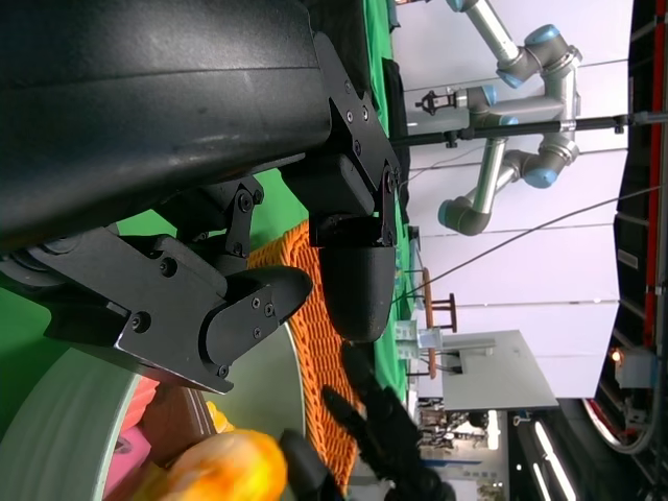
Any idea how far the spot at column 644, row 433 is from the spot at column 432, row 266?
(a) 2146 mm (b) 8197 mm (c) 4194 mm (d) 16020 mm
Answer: c
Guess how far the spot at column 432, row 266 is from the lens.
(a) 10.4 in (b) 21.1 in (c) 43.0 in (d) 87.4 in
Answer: d
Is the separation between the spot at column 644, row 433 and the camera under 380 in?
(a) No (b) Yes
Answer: b
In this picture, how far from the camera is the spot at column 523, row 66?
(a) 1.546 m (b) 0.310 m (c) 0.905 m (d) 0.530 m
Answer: a
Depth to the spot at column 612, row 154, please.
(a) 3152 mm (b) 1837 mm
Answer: b
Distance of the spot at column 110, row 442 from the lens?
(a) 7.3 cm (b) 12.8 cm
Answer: b
